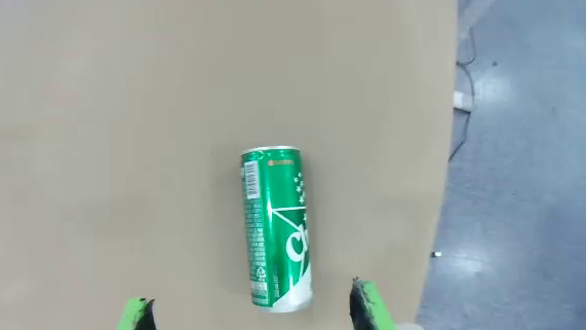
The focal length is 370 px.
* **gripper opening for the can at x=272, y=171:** 0.050 meters
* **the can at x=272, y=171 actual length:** 0.133 meters
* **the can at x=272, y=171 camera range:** 0.289 meters
